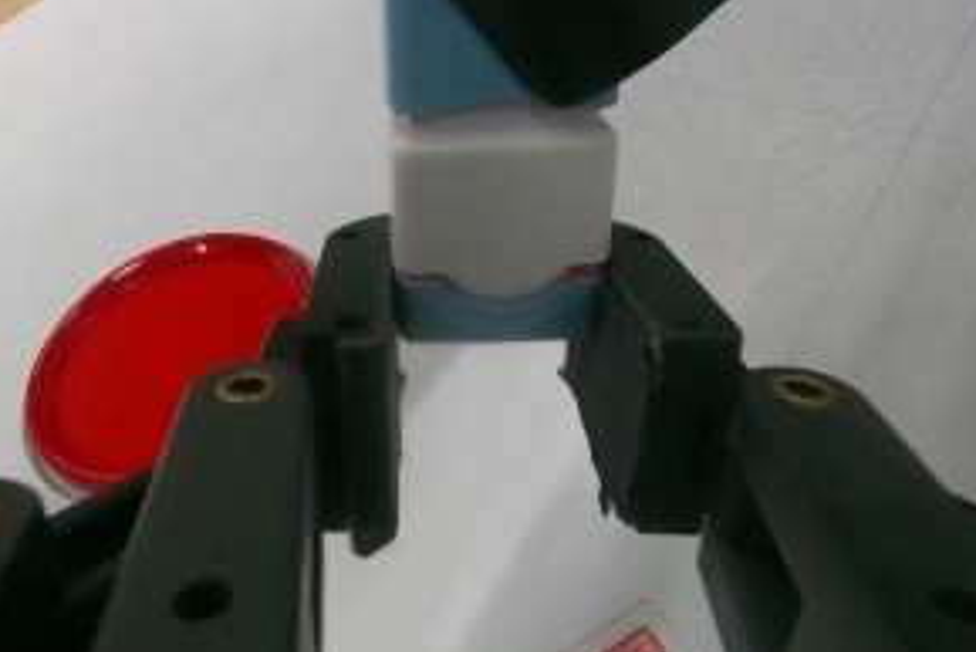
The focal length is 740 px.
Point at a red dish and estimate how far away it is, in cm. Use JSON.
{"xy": [160, 356], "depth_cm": 17.9}
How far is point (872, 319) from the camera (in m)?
0.159
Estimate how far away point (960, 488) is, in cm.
13.4
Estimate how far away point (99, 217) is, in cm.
24.3
